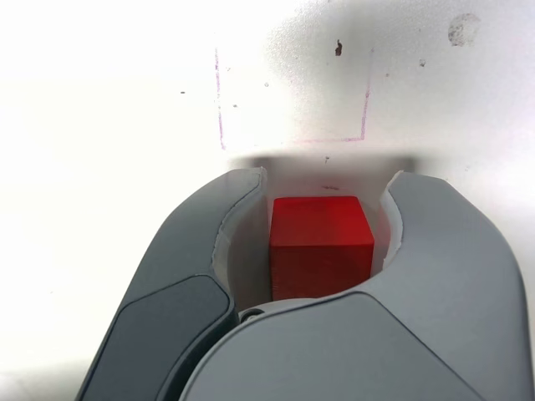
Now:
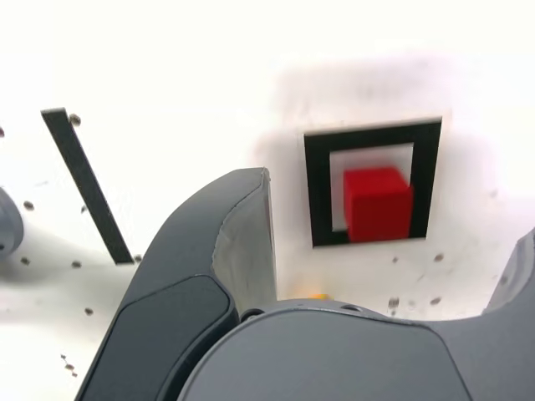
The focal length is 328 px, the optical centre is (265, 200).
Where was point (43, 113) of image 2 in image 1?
out of view
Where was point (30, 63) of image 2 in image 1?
out of view
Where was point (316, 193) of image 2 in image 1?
out of view
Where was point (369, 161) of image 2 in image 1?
out of view
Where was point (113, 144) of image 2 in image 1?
out of view
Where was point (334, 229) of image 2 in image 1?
out of view
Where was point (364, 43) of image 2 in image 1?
hidden
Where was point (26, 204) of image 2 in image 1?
out of view
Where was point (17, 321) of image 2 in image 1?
out of view
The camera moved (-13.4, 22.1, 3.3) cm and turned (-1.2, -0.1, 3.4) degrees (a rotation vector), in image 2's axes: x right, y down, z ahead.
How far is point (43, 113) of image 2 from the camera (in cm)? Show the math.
Same point in image 1: out of view, so can't triangulate
Depth by eye ≈ 23.9 cm
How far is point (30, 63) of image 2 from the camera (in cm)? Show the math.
Same point in image 1: out of view, so can't triangulate
Depth by eye ≈ 22.2 cm
